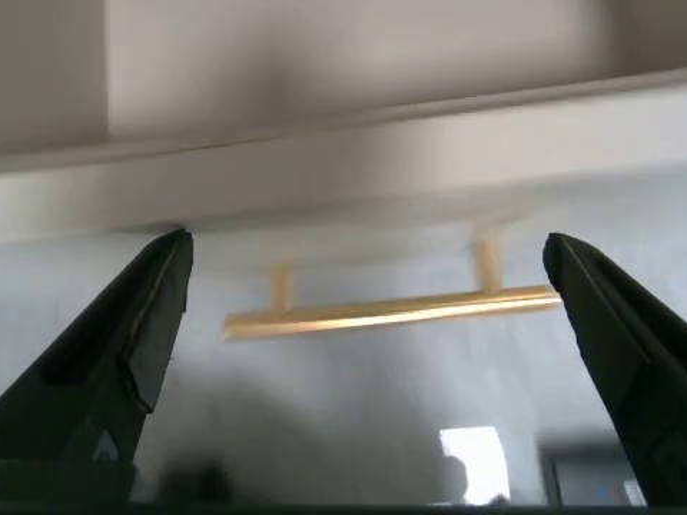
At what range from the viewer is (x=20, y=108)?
0.21m

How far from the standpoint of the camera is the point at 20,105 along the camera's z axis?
212mm

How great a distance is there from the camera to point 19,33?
0.22m

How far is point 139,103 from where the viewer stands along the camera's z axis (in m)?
0.30

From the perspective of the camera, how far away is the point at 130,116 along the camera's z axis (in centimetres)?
30.4

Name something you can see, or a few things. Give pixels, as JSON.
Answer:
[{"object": "gold bar handle", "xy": [390, 311]}]

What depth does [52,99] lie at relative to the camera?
23.4 cm
